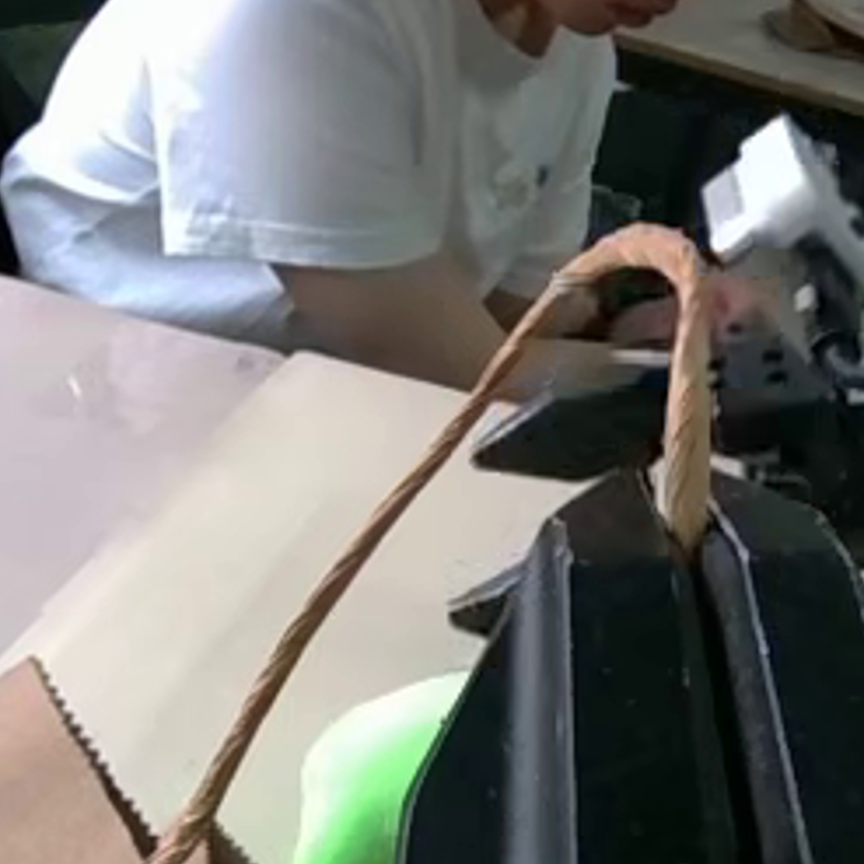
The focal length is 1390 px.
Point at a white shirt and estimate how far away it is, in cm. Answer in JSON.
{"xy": [295, 92], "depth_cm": 78.3}
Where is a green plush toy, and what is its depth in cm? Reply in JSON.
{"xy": [358, 774], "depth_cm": 36.0}
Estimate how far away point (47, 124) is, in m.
0.928
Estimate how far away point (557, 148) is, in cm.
102.5
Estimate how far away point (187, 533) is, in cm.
54.1
